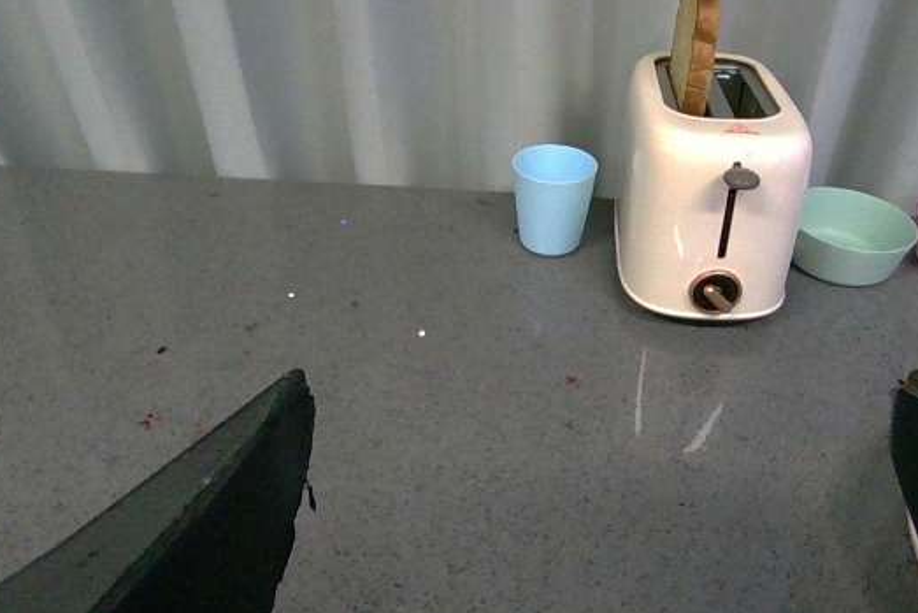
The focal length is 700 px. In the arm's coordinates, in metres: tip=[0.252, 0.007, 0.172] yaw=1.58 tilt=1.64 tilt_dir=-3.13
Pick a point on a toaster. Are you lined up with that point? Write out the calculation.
Toaster: pixel (715, 181)
Going straight down, the gripper lands: below the image
Gap right in the image ≈ 0.121 m
Gap up in the image ≈ 0.386 m
Image right, in the arm's axes = (cos(yaw), sin(yaw)) = (cos(1.58), sin(1.58)) = (-0.009, 1.000)
Image up, in the arm's axes = (-sin(yaw), cos(yaw)) = (-1.000, -0.009)
Move = gap right · image right + gap up · image up = 0.121 · (-0.009, 1.000) + 0.386 · (-1.000, -0.009) = (-0.387, 0.118) m
New position = tip + move = (0.252, 0.007) + (-0.387, 0.118) = (-0.135, 0.125) m
Length of the move = √((-0.387)² + 0.118²) = 0.405 m
Lined up (within 0.02 m)? 0.405 ≥ 0.02, so no
